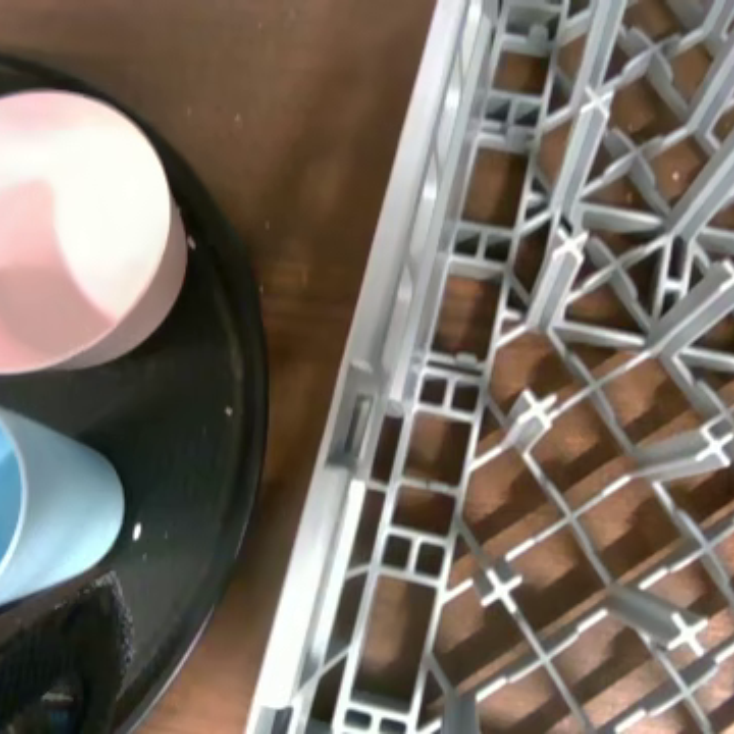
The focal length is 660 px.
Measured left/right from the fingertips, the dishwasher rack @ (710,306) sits 9.2 centimetres right.
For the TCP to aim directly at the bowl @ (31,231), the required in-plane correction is 19.2 centimetres left and 0.0 centimetres up.
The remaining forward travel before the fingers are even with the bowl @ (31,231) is 23.4 centimetres.
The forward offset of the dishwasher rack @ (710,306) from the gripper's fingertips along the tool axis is 14.0 centimetres.
